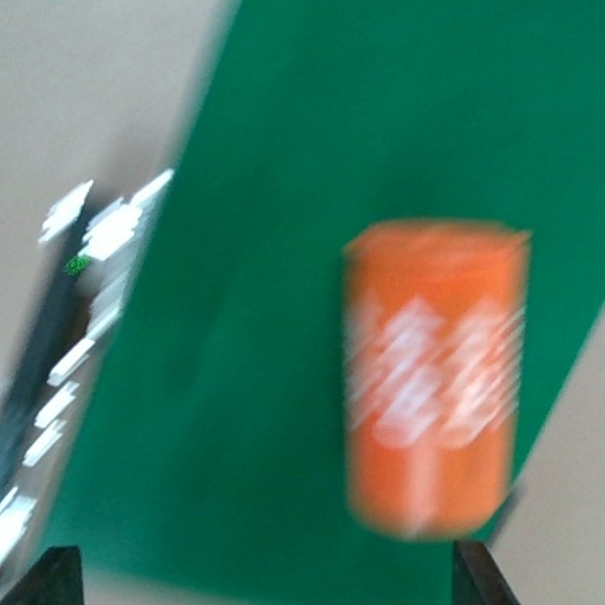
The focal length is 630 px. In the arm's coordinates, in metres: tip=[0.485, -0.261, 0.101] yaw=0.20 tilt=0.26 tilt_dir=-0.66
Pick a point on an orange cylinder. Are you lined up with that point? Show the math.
Orange cylinder: pixel (432, 288)
Where the gripper would land: (256, 476)
Error right in the image ~ 0.045 m
Error up in the image ~ 0.069 m
Image right, in the arm's axes = (cos(yaw), sin(yaw)) = (cos(0.20), sin(0.20)) = (0.980, 0.199)
Image up, in the arm's axes = (-sin(yaw), cos(yaw)) = (-0.199, 0.980)
Move = error right * image right + error up * image up = 0.045 * (0.980, 0.199) + 0.069 * (-0.199, 0.980) = (0.030, 0.077) m
Goal = tip + move = (0.485, -0.261) + (0.030, 0.077) = (0.515, -0.184) m
Distance to move = sqrt(0.030**2 + 0.077**2) = 0.083 m
Lined up (within 0.02 m)? 0.083 >= 0.02, so no
